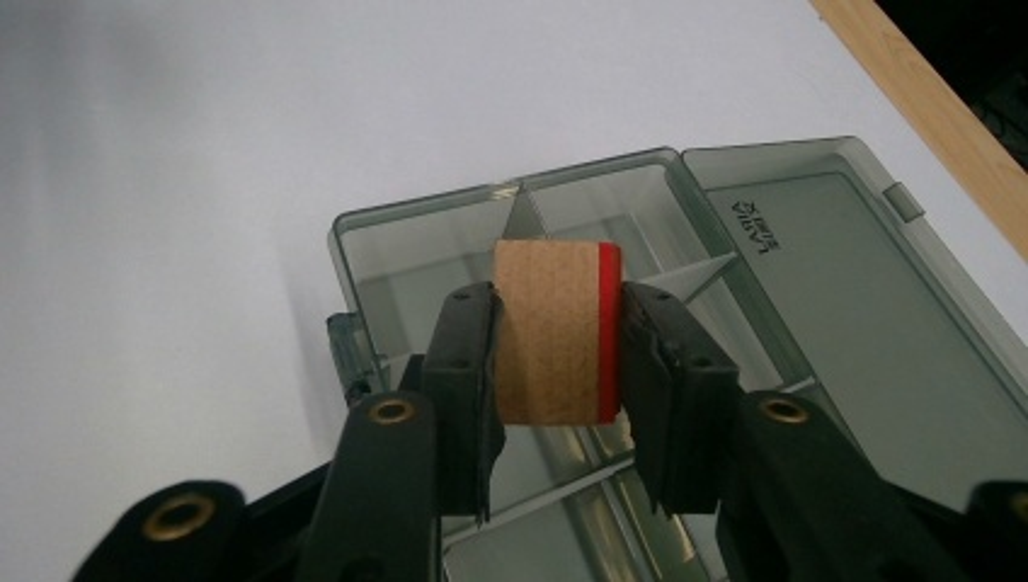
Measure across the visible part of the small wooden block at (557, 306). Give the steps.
Real size: about 3.1 cm
Edge pixels: (557, 241), (557, 423)
Apparent size = 423 - 241 = 182 px
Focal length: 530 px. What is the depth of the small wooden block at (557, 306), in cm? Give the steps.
Depth = focal length * real size / apparent size = 530 * 3.1 / 182 = 9.0 cm
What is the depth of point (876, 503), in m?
0.050
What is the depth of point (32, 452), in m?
0.153
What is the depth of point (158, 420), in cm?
16.3
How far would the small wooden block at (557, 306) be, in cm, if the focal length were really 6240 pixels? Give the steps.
Depth = focal length * real size / apparent size = 6240 * 3.1 / 182 = 106.3 cm
